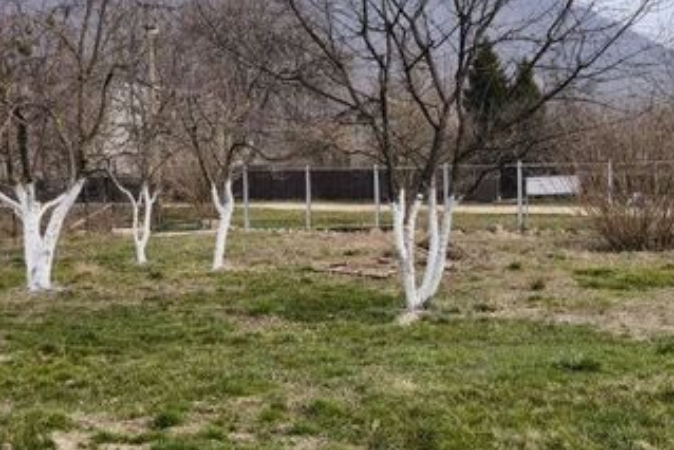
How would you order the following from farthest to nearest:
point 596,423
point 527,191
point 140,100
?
point 527,191
point 140,100
point 596,423

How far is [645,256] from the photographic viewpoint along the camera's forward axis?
14757mm

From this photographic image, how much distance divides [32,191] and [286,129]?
5351 mm

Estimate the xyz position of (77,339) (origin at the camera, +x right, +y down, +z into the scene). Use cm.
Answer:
(-223, 98, 897)

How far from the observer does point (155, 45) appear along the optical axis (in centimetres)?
1648

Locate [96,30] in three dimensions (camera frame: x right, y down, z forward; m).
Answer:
(-2.95, -2.39, 12.89)

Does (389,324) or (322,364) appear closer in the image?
(322,364)

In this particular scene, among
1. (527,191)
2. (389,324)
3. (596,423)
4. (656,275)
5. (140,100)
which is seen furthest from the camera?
(527,191)

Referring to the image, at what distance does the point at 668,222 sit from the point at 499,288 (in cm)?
522

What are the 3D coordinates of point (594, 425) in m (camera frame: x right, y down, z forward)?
(1.37, 1.07, 5.43)

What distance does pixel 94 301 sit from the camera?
11577 millimetres

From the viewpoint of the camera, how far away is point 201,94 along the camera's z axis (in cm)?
1497

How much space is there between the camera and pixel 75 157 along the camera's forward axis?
12.4m

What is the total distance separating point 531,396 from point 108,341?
4121mm

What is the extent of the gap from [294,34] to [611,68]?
317cm

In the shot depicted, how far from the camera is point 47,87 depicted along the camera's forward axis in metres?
12.8

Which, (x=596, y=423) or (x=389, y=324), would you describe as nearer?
(x=596, y=423)

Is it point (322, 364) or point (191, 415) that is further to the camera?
point (322, 364)

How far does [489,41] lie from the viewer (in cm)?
968

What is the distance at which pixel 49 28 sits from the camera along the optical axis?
41.3 ft

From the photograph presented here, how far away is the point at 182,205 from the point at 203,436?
27550 millimetres

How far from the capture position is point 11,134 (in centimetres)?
1264

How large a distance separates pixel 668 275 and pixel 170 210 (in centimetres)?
2177
